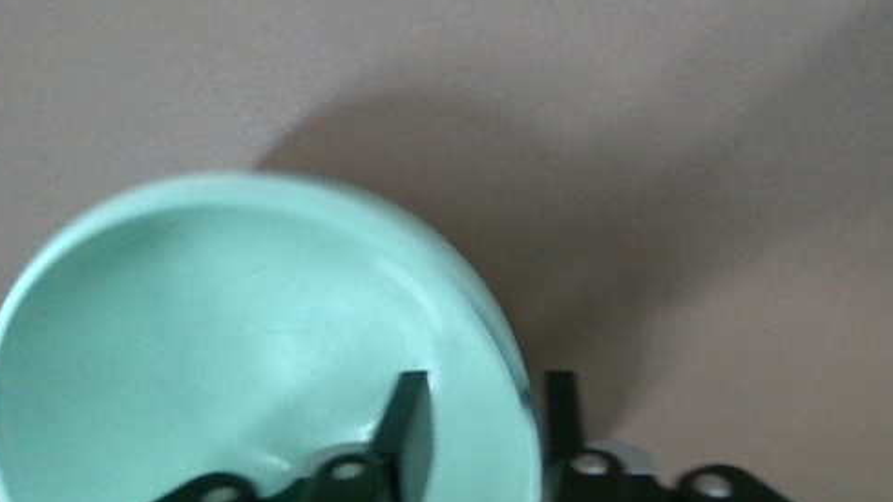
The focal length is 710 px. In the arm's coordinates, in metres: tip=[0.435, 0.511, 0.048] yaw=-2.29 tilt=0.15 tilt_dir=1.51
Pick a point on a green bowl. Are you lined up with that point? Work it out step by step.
Green bowl: at (201, 366)
Spot straight below the gripper: (496, 376)
Error right in the image ≈ -0.079 m
Error up in the image ≈ -0.002 m
Image right, in the arm's axes = (cos(yaw), sin(yaw)) = (cos(-2.29), sin(-2.29)) = (-0.659, -0.752)
Image up, in the arm's axes = (-sin(yaw), cos(yaw)) = (0.752, -0.659)
Move = error right * image right + error up * image up = -0.079 * (-0.659, -0.752) + (-0.002) * (0.752, -0.659) = (0.051, 0.061) m
Target = tip + move = (0.435, 0.511) + (0.051, 0.061) = (0.486, 0.572) m
Distance to move = sqrt(0.051^2 + 0.061^2) = 0.080 m
Lined up (within 0.02 m)? 0.080 >= 0.02, so no
